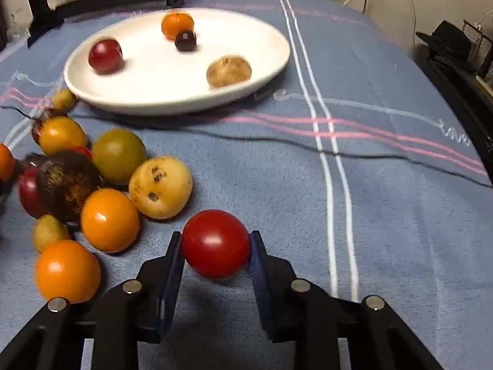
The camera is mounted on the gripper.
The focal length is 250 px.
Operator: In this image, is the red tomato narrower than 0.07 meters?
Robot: yes
